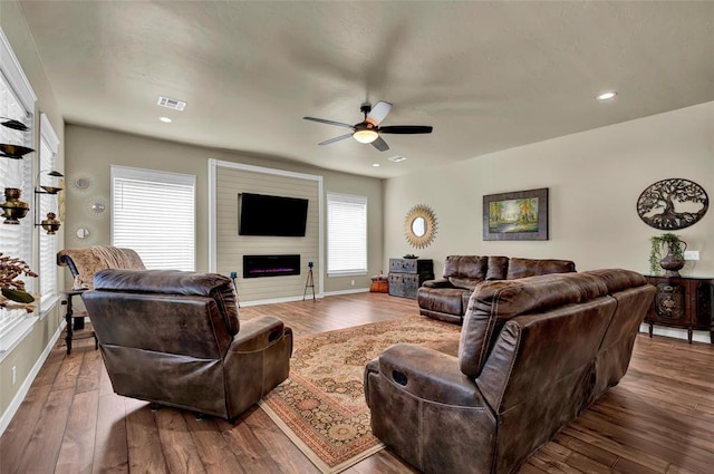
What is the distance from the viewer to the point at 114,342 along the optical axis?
2.27 metres

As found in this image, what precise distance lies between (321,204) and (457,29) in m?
5.12

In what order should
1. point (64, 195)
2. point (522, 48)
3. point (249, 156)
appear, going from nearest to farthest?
point (522, 48)
point (64, 195)
point (249, 156)

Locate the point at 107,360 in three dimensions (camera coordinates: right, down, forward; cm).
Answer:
(-175, 87, 234)

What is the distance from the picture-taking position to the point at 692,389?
108 inches

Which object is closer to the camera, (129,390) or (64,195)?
(129,390)

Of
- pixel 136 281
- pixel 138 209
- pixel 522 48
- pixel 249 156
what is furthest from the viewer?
pixel 249 156

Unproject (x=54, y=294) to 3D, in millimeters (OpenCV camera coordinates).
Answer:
(-3628, 695, 4000)

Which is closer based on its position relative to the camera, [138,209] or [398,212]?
[138,209]

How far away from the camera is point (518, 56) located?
3029 mm

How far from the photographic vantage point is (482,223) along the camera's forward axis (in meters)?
6.39

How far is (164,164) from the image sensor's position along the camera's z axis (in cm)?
548

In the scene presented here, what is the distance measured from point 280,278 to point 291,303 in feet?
1.90

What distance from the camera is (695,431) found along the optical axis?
2.15 meters

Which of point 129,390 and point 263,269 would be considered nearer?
point 129,390

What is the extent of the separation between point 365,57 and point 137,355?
2.97 meters

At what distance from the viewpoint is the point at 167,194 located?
18.0 ft

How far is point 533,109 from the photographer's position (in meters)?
4.21

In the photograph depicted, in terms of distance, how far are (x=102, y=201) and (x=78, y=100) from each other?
5.15 ft

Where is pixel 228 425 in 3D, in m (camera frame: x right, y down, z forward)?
(-0.84, 1.23, 2.18)

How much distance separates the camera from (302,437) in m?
2.05

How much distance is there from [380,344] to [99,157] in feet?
16.0

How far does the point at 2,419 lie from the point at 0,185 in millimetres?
1527
